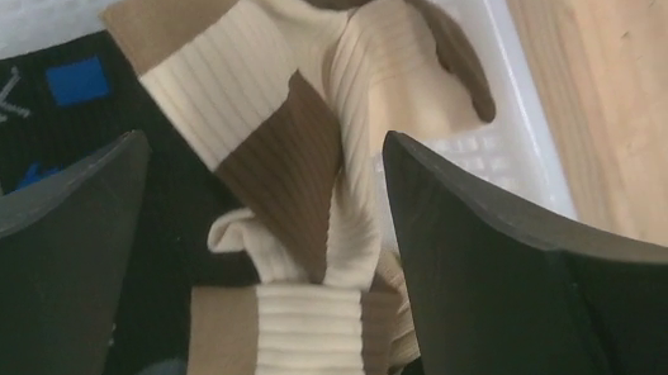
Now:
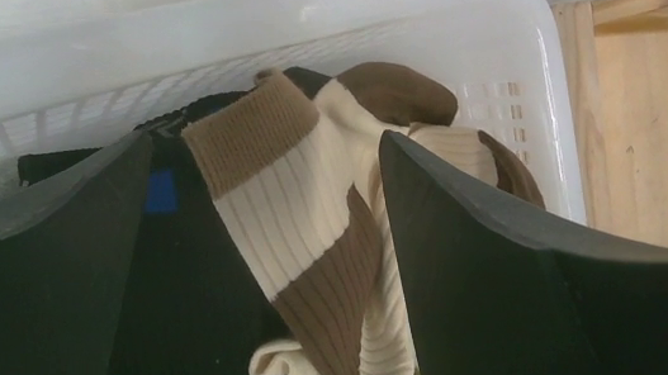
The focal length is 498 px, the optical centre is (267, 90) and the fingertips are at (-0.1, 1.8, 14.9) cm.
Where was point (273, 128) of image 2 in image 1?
[188, 7]
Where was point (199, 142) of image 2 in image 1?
[115, 23]
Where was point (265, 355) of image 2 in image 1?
[220, 226]
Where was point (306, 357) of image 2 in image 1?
[261, 226]
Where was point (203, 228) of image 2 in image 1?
[137, 109]
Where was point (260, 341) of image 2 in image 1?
[215, 215]
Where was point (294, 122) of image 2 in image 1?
[209, 1]
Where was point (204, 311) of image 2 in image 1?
[154, 188]
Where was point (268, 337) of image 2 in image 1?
[222, 210]
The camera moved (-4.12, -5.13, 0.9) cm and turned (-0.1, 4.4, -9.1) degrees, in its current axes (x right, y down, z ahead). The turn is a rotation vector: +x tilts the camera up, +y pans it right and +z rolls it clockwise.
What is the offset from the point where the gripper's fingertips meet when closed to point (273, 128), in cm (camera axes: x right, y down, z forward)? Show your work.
In image 1: (188, 7)
Lens distortion: small
Without the rotation = (188, 7) rotated by (0.1, -4.4, 9.1) degrees = (163, -10)
Disparity in y = -10 - 128 = -138 px
Pixels from centre = -10 - 90 = -100 px
Depth = (focal length · move down - pixels from centre · move ahead) / disparity = (498 · (-5.13) - (-100) · 0.9) / (-138) = (-2554.74 - (-90)) / (-138) = -2464.74 / (-138) = 17.9 cm
Right of the camera = (x - centre x) · depth / focal length = (273 - 267) · 17.9 / 498 = 0.2 cm
Down from the camera = (y - centre y) · depth / focal length = (128 - 90) · 17.9 / 498 = 1.4 cm
Offset = (right, down, depth) - fingertips = (0.2, 1.4, 17.9) - (-0.1, 1.8, 14.9) = (0.3, -0.4, 3.0) cm
If I closed now, would that point be between the fingertips? no
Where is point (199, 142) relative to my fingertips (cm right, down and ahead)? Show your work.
In image 1: (115, 23)
Lens distortion: small
Without the rotation = (115, 23) rotated by (0.1, -4.4, 9.1) degrees = (85, -7)
Disparity in y = -7 - 142 = -149 px
Pixels from centre = -7 - 90 = -97 px
Depth = (focal length · move down - pixels from centre · move ahead) / disparity = (498 · (-5.13) - (-97) · 0.9) / (-149) = (-2554.74 - (-87.3)) / (-149) = -2467.44 / (-149) = 16.6 cm
Right of the camera = (x - centre x) · depth / focal length = (199 - 267) · 16.6 / 498 = -2.3 cm
Down from the camera = (y - centre y) · depth / focal length = (142 - 90) · 16.6 / 498 = 1.7 cm
Offset = (right, down, depth) - fingertips = (-2.3, 1.7, 16.6) - (-0.1, 1.8, 14.9) = (-2.2, -0.1, 1.7) cm
If I closed now, would that point be between the fingertips? maybe
